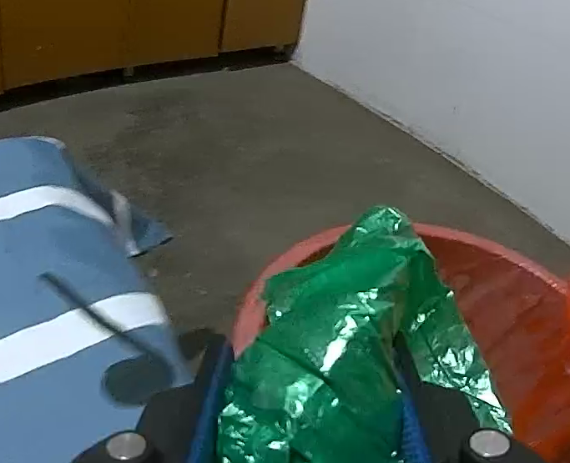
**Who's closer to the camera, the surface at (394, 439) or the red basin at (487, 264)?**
surface at (394, 439)

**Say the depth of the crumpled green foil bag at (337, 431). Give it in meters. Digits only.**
0.096

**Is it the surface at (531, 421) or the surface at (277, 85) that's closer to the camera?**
surface at (531, 421)

